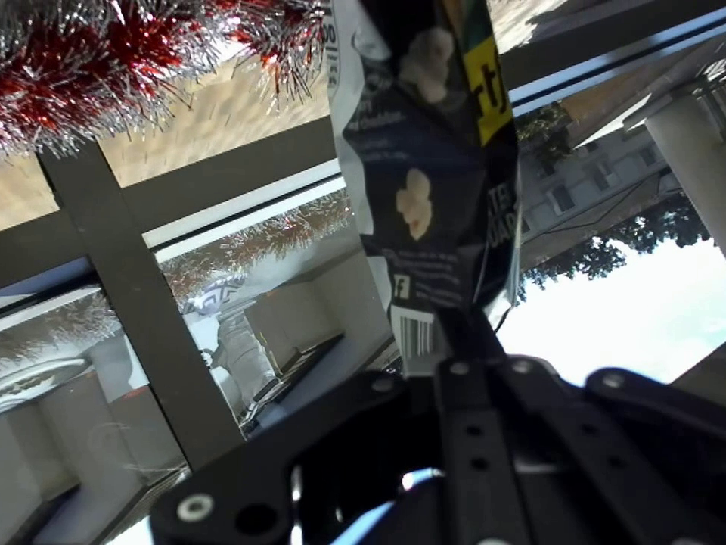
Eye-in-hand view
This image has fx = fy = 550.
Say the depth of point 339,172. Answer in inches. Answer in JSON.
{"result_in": 25.7}
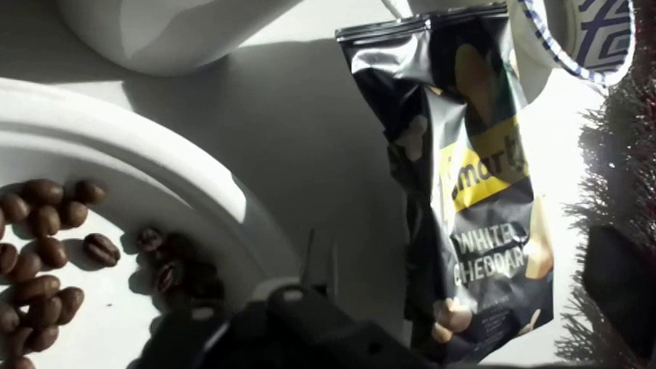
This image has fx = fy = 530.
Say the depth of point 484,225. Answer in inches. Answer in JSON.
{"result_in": 8.6}
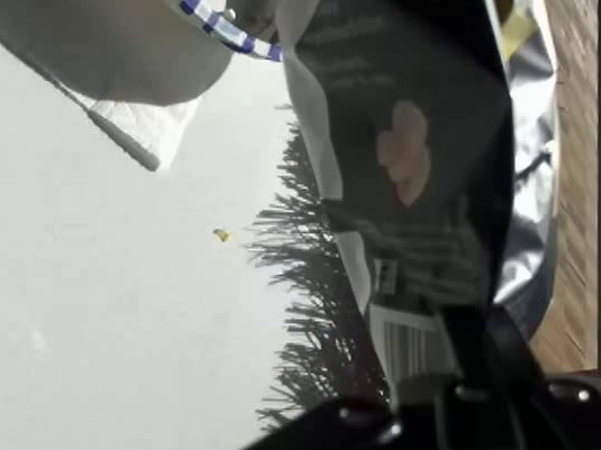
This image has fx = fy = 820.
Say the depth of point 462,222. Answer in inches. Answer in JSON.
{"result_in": 5.8}
